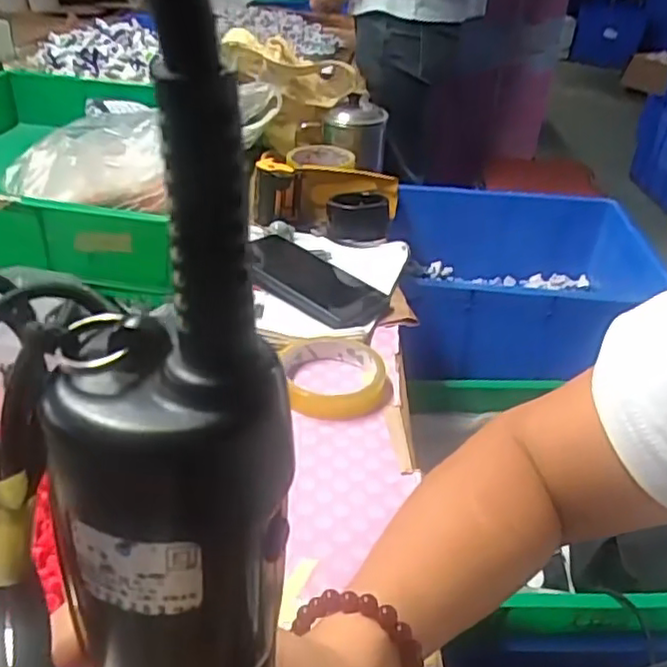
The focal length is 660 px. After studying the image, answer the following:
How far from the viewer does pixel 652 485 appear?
29.3 cm

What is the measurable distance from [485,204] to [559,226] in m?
0.187

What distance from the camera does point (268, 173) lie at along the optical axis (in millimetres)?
790

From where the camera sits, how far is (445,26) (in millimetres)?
1766

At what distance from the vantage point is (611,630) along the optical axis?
71.2cm

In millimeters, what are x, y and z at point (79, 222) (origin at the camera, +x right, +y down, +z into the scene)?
(-226, -99, 588)

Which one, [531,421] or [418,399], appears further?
[418,399]

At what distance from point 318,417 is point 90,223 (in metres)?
0.273

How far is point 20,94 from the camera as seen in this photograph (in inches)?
46.07

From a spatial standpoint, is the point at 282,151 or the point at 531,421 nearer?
the point at 531,421

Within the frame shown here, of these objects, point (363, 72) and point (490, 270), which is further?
point (363, 72)

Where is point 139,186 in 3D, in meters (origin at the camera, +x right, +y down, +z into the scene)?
(-0.211, -0.159, 0.720)

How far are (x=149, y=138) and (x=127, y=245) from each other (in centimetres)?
26.6

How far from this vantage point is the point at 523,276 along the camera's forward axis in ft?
5.095

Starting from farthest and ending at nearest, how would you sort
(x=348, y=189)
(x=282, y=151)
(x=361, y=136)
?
(x=282, y=151) → (x=361, y=136) → (x=348, y=189)

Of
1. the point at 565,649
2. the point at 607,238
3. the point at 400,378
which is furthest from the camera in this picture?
the point at 607,238

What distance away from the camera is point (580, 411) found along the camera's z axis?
0.337m

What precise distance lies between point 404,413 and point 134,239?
291 millimetres

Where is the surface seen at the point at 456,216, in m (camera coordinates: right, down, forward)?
(0.272, -0.258, 1.488)

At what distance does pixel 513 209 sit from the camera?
150.7 cm

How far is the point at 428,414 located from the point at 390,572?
70.5 centimetres

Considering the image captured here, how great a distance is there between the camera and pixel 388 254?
77.8 centimetres

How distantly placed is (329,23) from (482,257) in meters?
1.380
